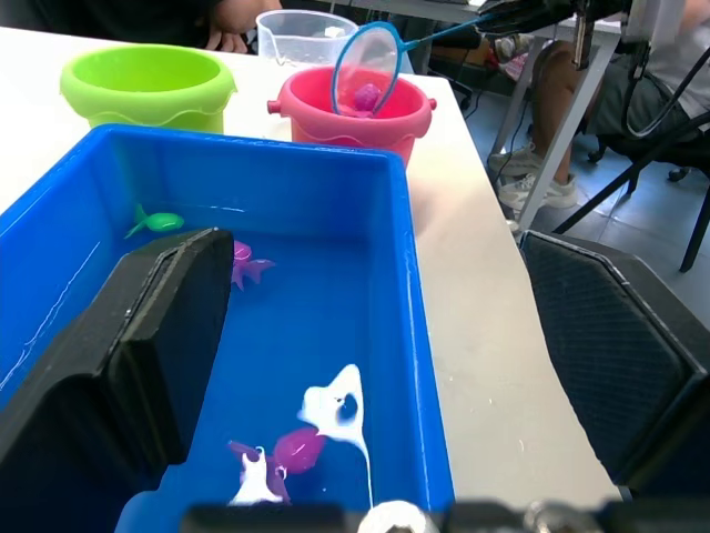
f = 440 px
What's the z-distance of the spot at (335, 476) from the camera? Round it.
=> 18 centimetres
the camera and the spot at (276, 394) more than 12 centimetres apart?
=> yes
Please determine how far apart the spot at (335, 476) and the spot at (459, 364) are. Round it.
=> 10 centimetres
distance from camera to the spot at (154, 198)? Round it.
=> 29 centimetres
